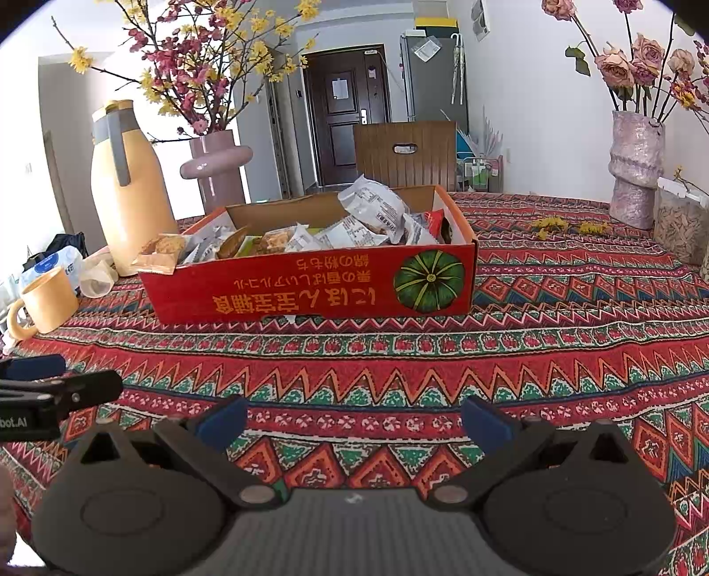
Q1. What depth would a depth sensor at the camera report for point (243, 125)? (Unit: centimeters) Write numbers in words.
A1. Two hundred forty-one centimetres.

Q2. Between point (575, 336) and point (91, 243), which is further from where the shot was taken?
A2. Point (91, 243).

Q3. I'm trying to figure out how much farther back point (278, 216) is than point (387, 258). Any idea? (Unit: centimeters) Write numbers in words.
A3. Twenty-one centimetres.

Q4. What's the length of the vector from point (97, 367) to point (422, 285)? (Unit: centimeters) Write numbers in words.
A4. Thirty-three centimetres.

